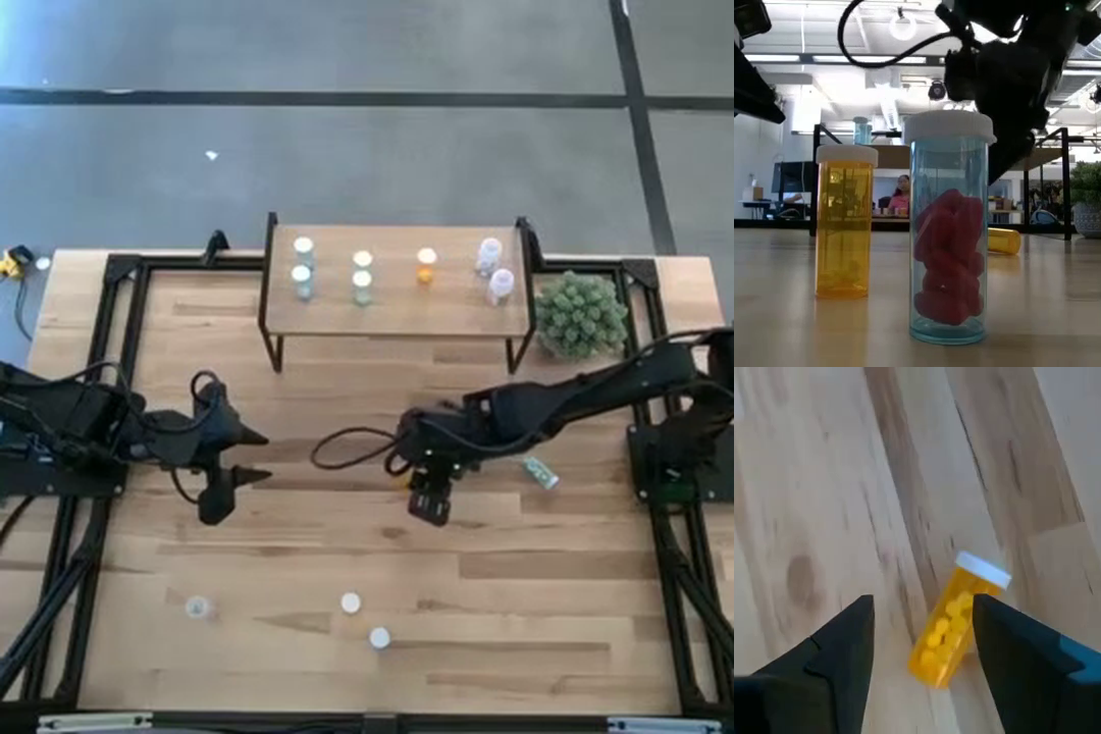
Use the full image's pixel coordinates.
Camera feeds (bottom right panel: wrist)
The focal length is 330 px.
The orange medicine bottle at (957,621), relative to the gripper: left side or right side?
right
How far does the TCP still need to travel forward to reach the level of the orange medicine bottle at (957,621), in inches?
1.5 in
